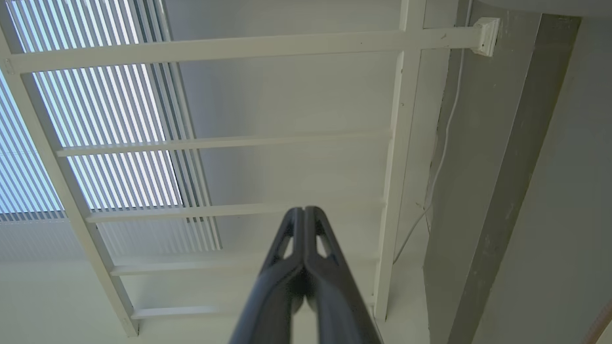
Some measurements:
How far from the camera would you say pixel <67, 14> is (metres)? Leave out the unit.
0.70
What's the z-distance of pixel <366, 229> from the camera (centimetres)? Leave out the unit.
98
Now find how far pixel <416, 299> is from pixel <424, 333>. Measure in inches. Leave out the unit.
4
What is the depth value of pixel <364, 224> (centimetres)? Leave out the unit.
97
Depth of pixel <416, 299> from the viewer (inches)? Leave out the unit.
44
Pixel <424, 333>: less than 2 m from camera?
Yes
